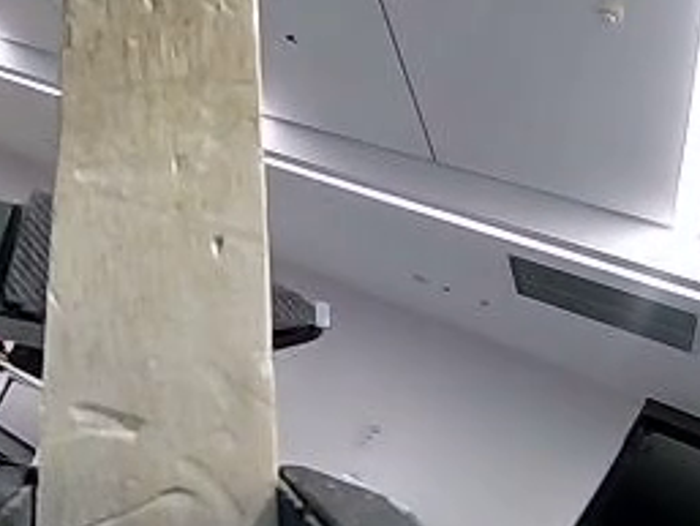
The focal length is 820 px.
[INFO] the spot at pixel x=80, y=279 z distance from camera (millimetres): 100
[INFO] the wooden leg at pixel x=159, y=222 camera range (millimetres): 107
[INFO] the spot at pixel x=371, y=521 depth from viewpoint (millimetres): 77
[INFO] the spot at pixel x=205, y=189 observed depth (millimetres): 112
